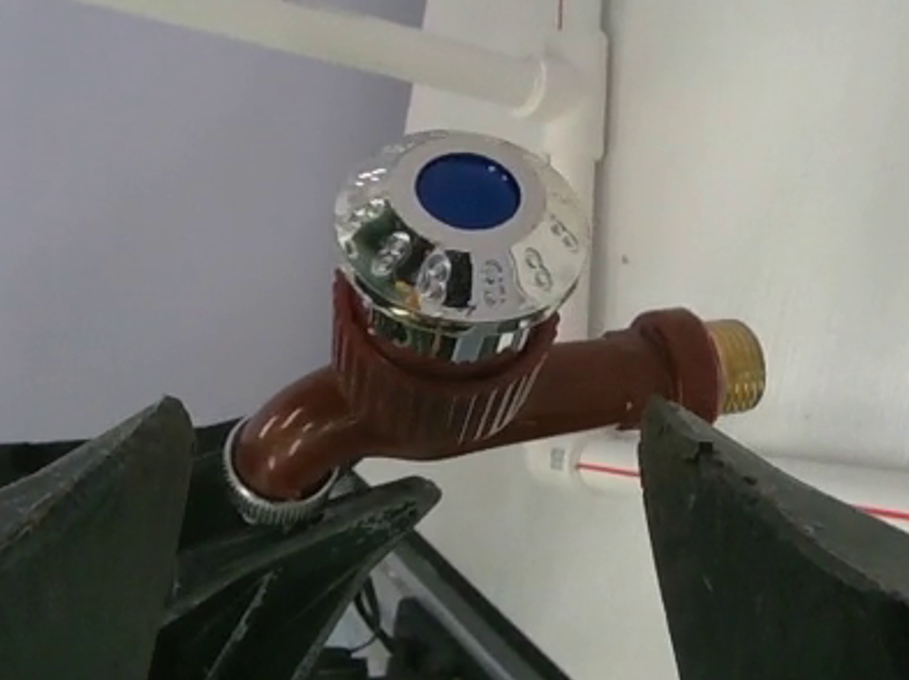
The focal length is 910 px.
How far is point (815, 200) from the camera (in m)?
0.366
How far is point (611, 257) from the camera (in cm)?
47.6
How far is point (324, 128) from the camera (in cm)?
76.4
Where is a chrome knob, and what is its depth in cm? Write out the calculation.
Pixel: (463, 232)
Edge pixels: (338, 247), (588, 247)
Apparent size = 588 − 338 = 250 px
True size ≈ 3.7 cm
Depth = focal length × true size ÷ apparent size = 910 × 3.7 ÷ 250 = 13.5 cm
